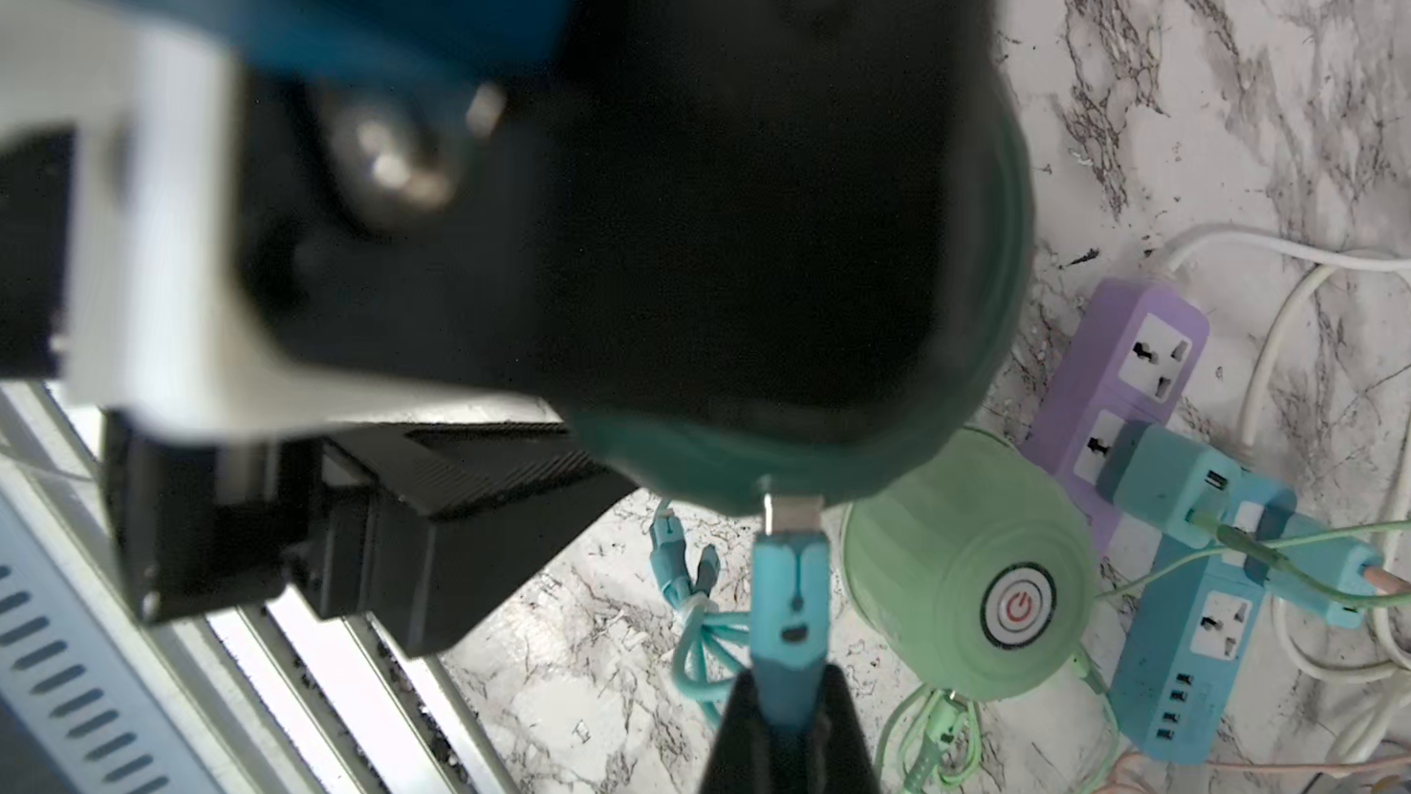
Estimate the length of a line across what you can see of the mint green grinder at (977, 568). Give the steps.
Real size ≈ 7.8 cm
Edge pixels: (888, 640), (1067, 497)
Apparent size = √((1067 - 888)² + (640 - 497)²) = 229 px
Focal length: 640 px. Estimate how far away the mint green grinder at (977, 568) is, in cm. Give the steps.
Depth = focal length · real size / apparent size = 640 · 7.8 / 229 = 21.8 cm
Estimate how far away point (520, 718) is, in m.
0.294
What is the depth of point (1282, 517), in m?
0.345
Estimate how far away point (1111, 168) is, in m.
0.337
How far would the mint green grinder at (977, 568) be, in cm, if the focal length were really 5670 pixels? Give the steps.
Depth = focal length · real size / apparent size = 5670 · 7.8 / 229 = 193.1 cm
